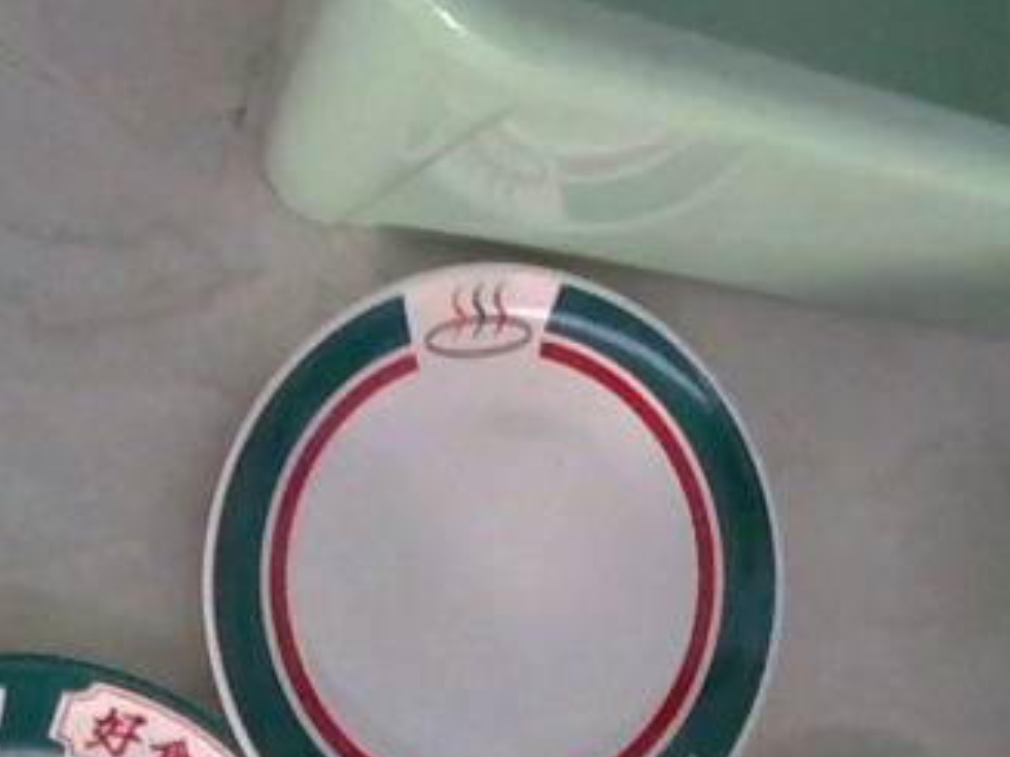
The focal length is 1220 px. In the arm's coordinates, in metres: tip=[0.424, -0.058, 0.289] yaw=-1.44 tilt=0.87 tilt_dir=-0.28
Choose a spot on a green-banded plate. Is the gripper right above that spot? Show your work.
Green-banded plate: at (495, 582)
Spot straight below the gripper: (126, 665)
Error right in the picture ~ 0.105 m
Error up in the picture ~ 0.024 m
Picture right, in the arm's axes = (cos(yaw), sin(yaw)) = (cos(-1.44), sin(-1.44)) = (0.130, -0.991)
Picture up, in the arm's axes = (-sin(yaw), cos(yaw)) = (0.991, 0.130)
Move = error right * picture right + error up * picture up = 0.105 * (0.130, -0.991) + 0.024 * (0.991, 0.130) = (0.037, -0.101) m
Goal = tip + move = (0.424, -0.058) + (0.037, -0.101) = (0.461, -0.159) m
Length of the move = sqrt(0.037**2 + (-0.101)**2) = 0.108 m
Lined up (within 0.02 m)? 0.108 >= 0.02, so no
